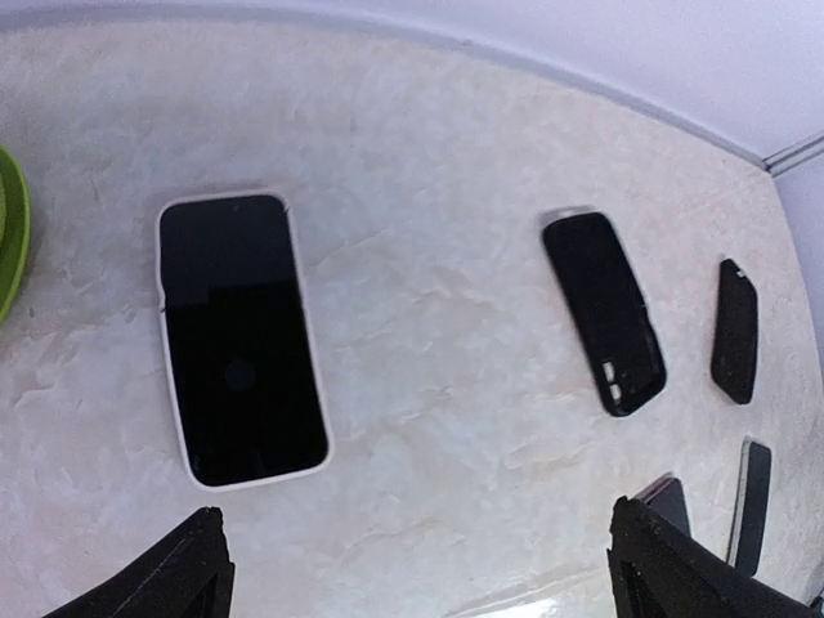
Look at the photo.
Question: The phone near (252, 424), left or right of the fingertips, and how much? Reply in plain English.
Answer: 3.1 in to the left, more or less.

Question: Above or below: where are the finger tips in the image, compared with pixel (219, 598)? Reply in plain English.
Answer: The finger tips appear above pixel (219, 598) in the image.

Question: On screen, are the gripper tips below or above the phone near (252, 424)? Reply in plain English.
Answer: In the camera image, the gripper tips are below the phone near (252, 424).

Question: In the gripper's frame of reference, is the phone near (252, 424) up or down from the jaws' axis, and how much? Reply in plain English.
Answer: You'd move 2.1 in down.

